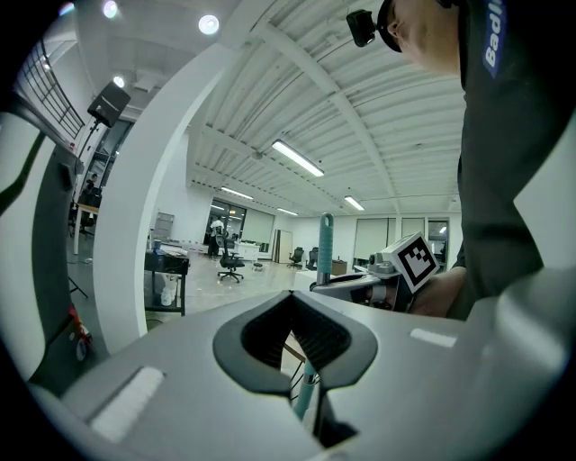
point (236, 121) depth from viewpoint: 1.81 m
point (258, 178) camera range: 3.92 m
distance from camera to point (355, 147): 2.02 m
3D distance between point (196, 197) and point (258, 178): 2.84 m
